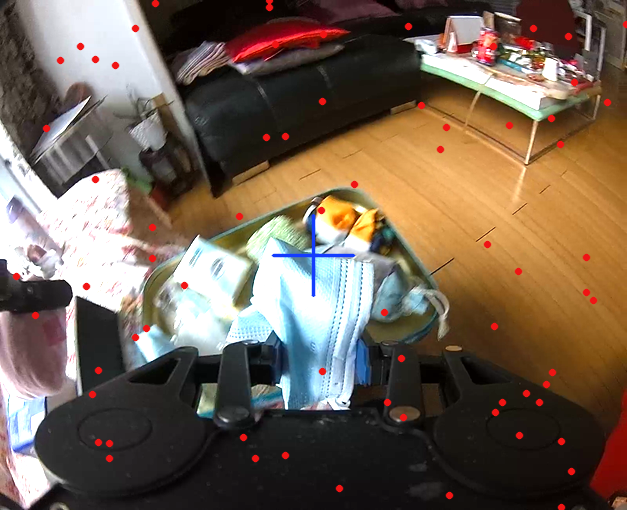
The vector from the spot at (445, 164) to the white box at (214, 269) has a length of 90.3 centimetres.
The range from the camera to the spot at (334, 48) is 85.0 centimetres.
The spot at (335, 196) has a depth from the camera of 33.5 centimetres.
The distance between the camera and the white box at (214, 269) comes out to 29.5 centimetres.
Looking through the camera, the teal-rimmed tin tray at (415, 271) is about 25.9 centimetres away.
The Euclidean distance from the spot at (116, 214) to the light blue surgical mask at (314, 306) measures 54.9 centimetres.
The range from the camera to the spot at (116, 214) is 47.1 centimetres.
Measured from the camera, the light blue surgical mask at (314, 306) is 11.1 centimetres away.
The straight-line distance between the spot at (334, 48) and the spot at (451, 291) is 89.0 centimetres.
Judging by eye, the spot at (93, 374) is 21.0 centimetres from the camera.
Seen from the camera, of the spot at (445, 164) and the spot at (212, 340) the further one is the spot at (445, 164).
